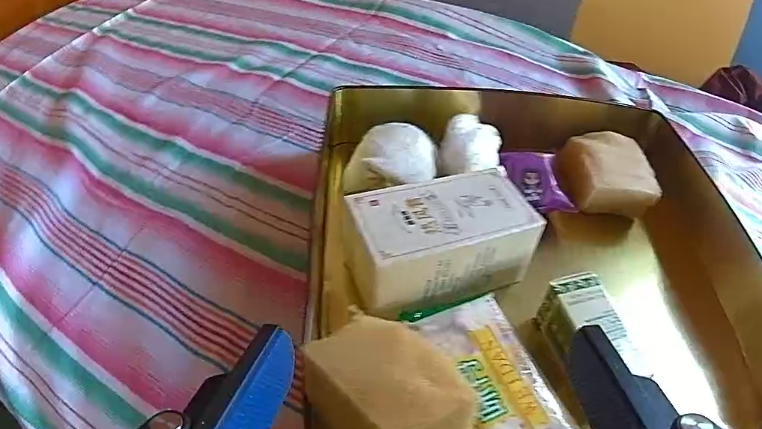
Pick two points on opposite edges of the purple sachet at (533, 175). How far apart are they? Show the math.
Actual size ≈ 4.7 cm
Endpoints: (524, 151), (548, 213)
Apparent size = √((548 - 524)² + (213 - 151)²) = 66 px
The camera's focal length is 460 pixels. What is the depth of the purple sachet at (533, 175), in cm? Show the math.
Distance = focal length · actual size / apparent size = 460 · 4.7 / 66 = 32.8 cm
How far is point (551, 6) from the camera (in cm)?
92.7
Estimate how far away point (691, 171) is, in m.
0.314
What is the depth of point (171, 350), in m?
0.208
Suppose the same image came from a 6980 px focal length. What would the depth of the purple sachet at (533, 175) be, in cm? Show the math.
Distance = focal length · actual size / apparent size = 6980 · 4.7 / 66 = 497.1 cm
